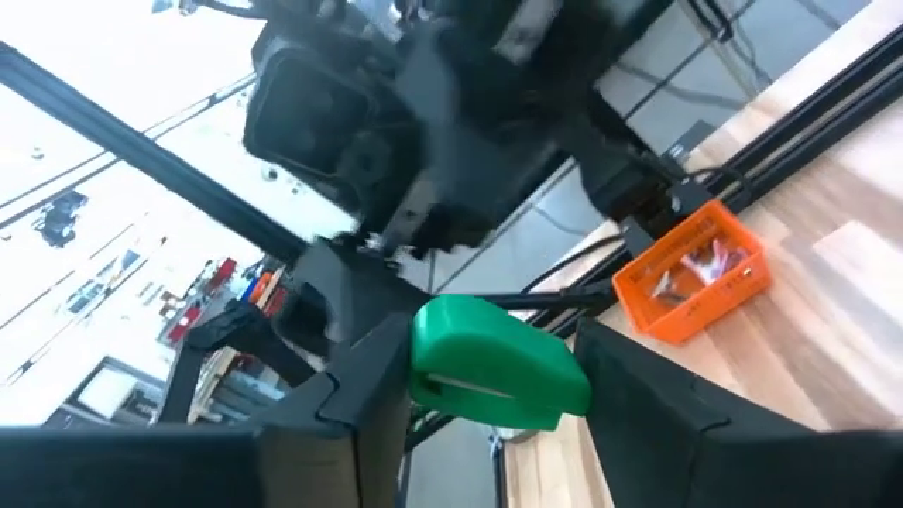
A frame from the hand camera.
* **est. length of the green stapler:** 37 mm
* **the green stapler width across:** 23 mm
